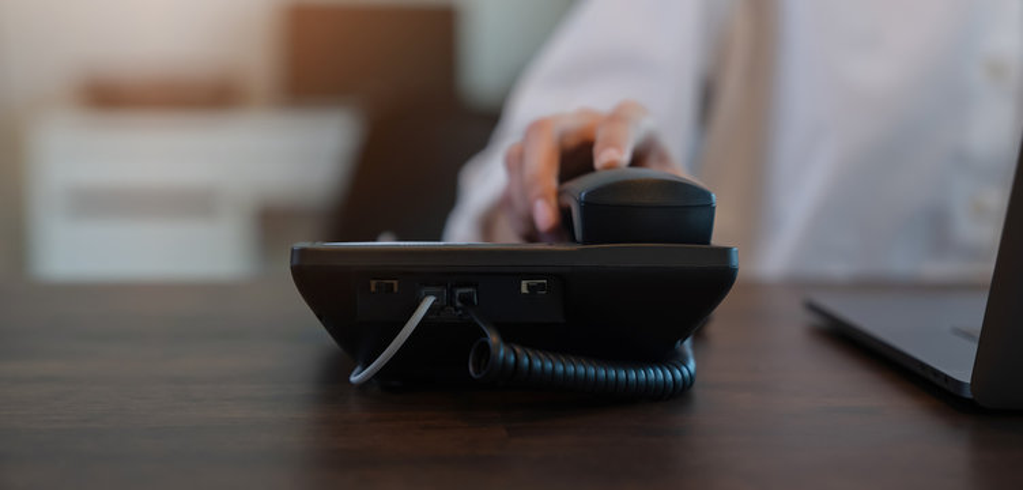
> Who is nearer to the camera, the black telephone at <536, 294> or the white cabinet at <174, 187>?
black telephone
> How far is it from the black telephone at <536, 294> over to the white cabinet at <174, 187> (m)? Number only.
1.92
